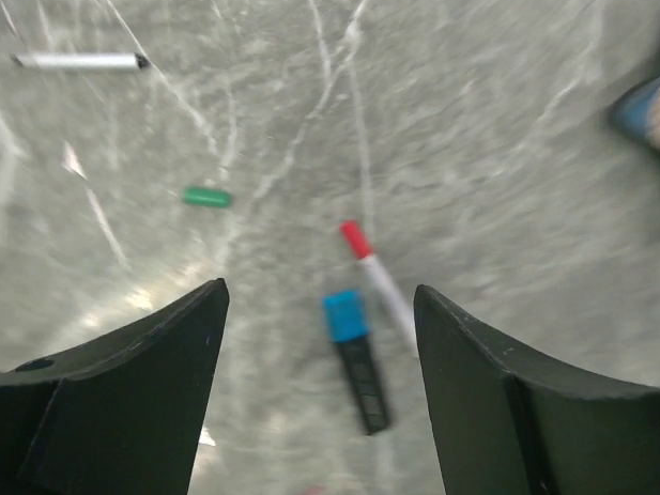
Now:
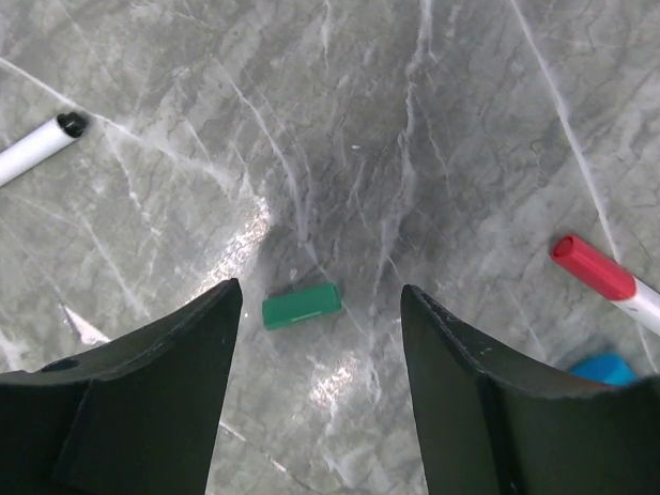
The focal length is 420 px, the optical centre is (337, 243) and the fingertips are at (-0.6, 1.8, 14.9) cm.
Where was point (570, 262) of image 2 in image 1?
[348, 235]
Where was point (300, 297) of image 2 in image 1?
[207, 191]
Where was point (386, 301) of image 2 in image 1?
[251, 218]
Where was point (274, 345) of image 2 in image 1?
[177, 215]
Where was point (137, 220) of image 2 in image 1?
[142, 119]
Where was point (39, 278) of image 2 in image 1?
[63, 121]
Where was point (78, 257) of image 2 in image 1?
[95, 121]
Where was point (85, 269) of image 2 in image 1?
[93, 129]
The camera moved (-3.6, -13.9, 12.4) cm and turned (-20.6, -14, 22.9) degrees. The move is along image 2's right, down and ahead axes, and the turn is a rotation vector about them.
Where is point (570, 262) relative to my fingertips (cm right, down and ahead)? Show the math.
In image 1: (348, 235)
Lens distortion: small
Without the rotation = (348, 235) rotated by (20.6, 14, -22.9) degrees = (420, 50)
Parallax in y = 50 - 262 = -212 px
Pixels from centre = 50 - 243 = -193 px
Depth = (focal length * move down - pixels from centre * move ahead) / parallax = (420 * (-13.9) - (-193) * 12.4) / (-212) = (-5838 - (-2393.2)) / (-212) = -3444.8 / (-212) = 16.2 cm
Right of the camera = (x - centre x) * depth / focal length = (570 - 337) * 16.2 / 420 = 9.0 cm
Down from the camera = (y - centre y) * depth / focal length = (262 - 243) * 16.2 / 420 = 0.7 cm
Offset = (right, down, depth) - fingertips = (9.0, 0.7, 16.2) - (-0.6, 1.8, 14.9) = (9.6, -1.1, 1.3) cm
Between the fingers? no
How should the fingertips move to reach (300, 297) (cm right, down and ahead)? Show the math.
In image 1: (207, 191)
Lens distortion: small
Without the rotation = (207, 191) rotated by (20.6, 14, -22.9) degrees = (264, 74)
Parallax in y = 74 - 297 = -223 px
Pixels from centre = 74 - 243 = -169 px
Depth = (focal length * move down - pixels from centre * move ahead) / parallax = (420 * (-13.9) - (-169) * 12.4) / (-223) = (-5838 - (-2095.6)) / (-223) = -3742.4 / (-223) = 16.8 cm
Right of the camera = (x - centre x) * depth / focal length = (300 - 337) * 16.8 / 420 = -1.5 cm
Down from the camera = (y - centre y) * depth / focal length = (297 - 243) * 16.8 / 420 = 2.2 cm
Offset = (right, down, depth) - fingertips = (-1.5, 2.2, 16.8) - (-0.6, 1.8, 14.9) = (-0.9, 0.4, 1.9) cm
Between the fingers? maybe
